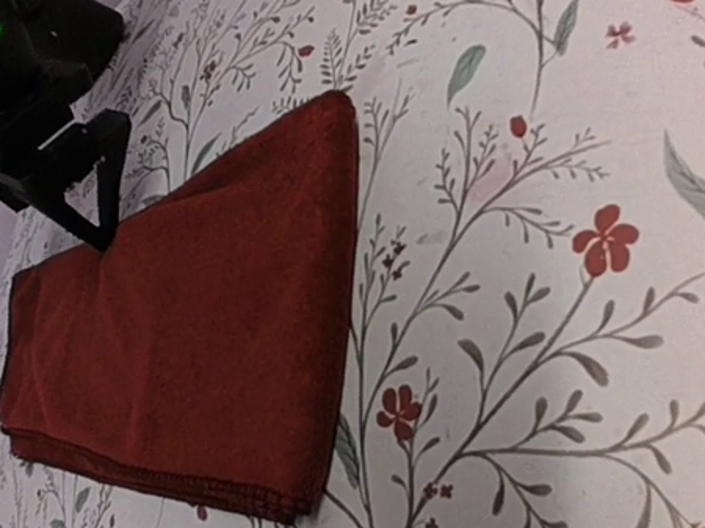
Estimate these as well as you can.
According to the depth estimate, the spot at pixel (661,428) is 10 centimeters from the camera.
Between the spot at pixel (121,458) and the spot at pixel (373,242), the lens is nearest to the spot at pixel (373,242).
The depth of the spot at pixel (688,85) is 12 centimeters.
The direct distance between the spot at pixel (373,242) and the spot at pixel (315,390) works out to 5 centimeters.
